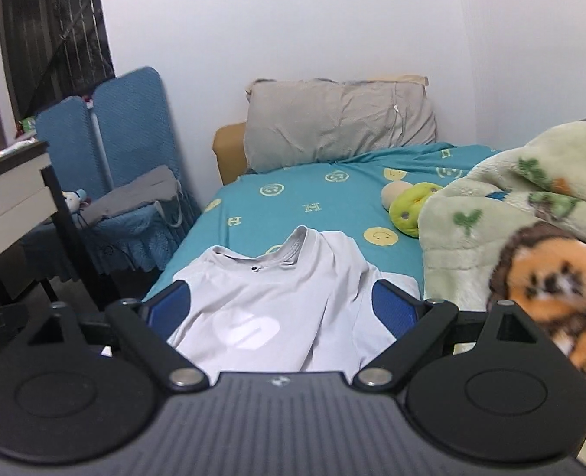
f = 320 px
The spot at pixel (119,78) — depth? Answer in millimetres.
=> 1113
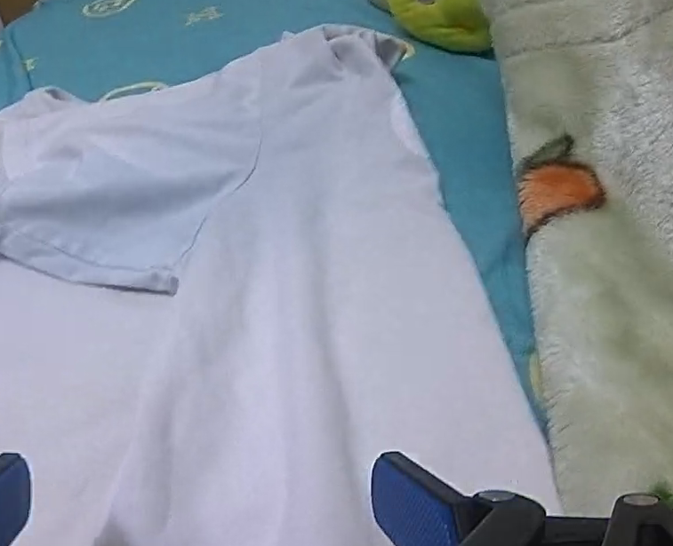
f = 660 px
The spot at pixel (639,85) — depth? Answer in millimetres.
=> 256
